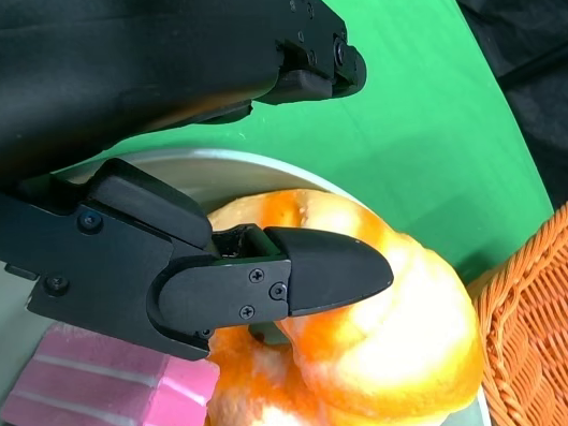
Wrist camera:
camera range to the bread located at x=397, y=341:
13.0 cm
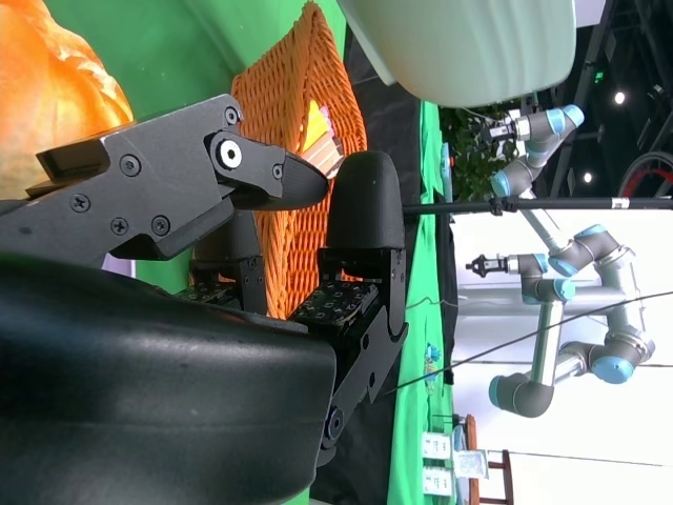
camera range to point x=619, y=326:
153.5 cm
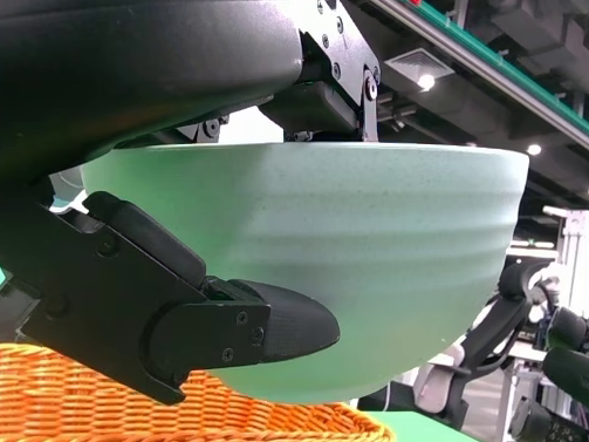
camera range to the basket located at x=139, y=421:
38.1 cm
